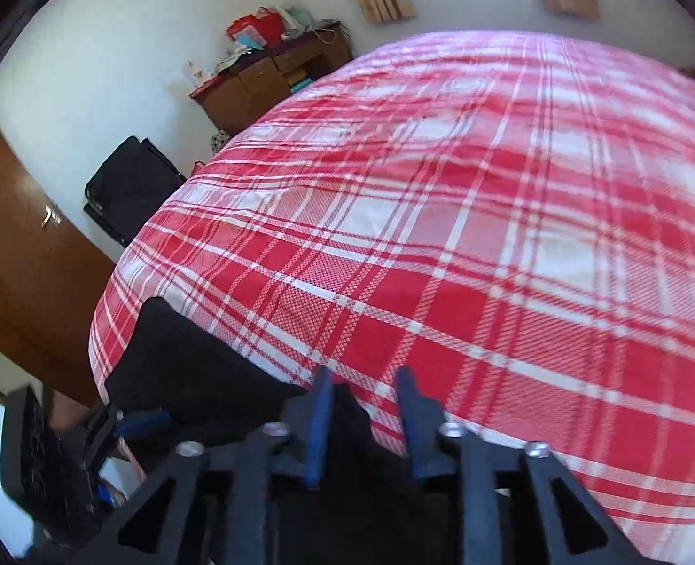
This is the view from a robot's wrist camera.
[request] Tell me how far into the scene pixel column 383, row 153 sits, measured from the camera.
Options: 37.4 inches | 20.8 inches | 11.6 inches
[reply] 11.6 inches
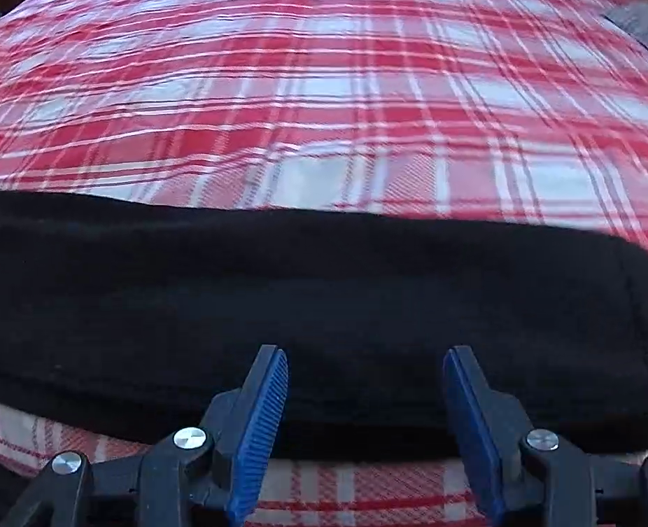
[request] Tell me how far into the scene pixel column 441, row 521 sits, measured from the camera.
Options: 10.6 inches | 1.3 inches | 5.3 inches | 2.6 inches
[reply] 5.3 inches
